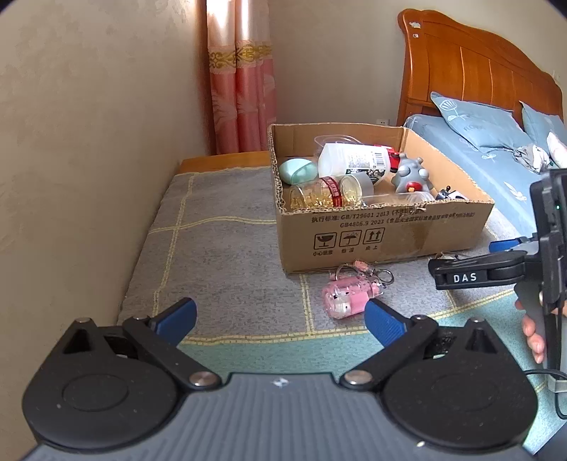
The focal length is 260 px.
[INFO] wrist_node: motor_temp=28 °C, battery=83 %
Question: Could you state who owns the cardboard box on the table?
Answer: The owner of the box cannot be determined from the photo.

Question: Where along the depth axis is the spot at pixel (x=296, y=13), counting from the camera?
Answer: ~95.3 centimeters

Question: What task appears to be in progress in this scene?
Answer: Small items appear to be in the process of being moved between the table and the box.

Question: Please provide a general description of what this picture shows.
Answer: The picture shows a cardboard box of assorted items and a small pink object with dark cords on a cloth-covered table, with black gripper parts at the bottom and right, and a bed and a curtain in the background.

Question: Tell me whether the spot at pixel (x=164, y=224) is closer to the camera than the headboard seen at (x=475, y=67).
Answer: yes

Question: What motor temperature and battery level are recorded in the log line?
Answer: 28 °C and 83 %.

